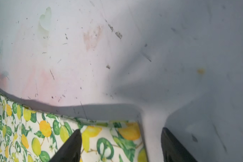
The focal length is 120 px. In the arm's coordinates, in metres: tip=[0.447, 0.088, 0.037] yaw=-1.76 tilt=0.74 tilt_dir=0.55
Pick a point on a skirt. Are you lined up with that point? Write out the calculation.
Skirt: pixel (34, 131)
Where the gripper would land if it went straight down: (125, 129)
Offset right in the picture ≈ -0.155 m
Offset up in the picture ≈ -0.037 m
Picture right, in the arm's axes = (cos(yaw), sin(yaw)) = (cos(-1.76), sin(-1.76)) = (-0.188, -0.982)
Picture up, in the arm's axes = (-sin(yaw), cos(yaw)) = (0.982, -0.188)
Move = offset right × picture right + offset up × picture up = -0.155 × (-0.188, -0.982) + (-0.037) × (0.982, -0.188) = (-0.007, 0.159) m
New position = tip + move = (0.447, 0.088) + (-0.007, 0.159) = (0.440, 0.247) m
Length of the move = √((-0.007)² + 0.159²) = 0.159 m
Lined up (within 0.02 m)? 0.159 ≥ 0.02, so no
